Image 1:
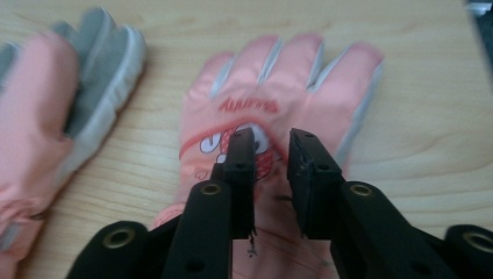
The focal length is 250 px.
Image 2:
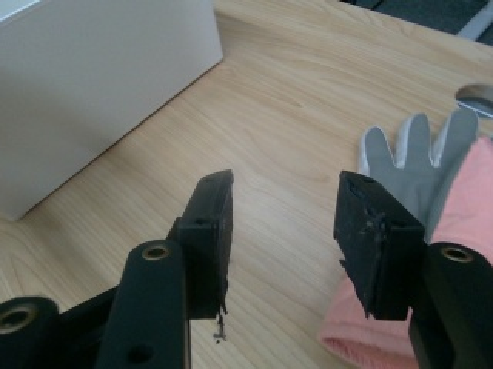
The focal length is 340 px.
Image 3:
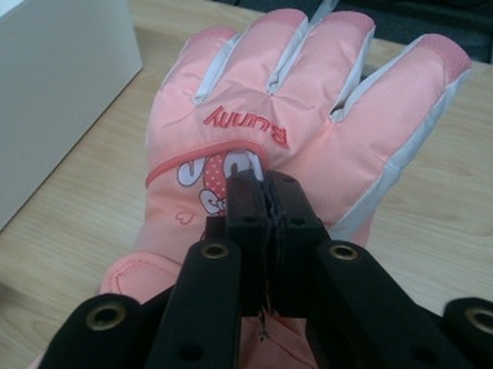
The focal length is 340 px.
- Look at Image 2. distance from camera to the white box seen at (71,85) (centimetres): 27.9
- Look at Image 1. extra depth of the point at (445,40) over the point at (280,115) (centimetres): 5.2
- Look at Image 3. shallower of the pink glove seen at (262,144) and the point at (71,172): pink glove seen at (262,144)
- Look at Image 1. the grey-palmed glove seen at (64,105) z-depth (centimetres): 14.9
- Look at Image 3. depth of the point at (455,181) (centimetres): 33.7
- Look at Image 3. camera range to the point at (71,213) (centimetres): 29.9
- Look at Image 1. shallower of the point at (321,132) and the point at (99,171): point at (321,132)
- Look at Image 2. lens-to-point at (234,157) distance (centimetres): 31.6
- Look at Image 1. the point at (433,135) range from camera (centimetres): 15.8
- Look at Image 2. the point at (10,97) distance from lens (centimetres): 24.9
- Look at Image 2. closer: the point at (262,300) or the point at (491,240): point at (491,240)
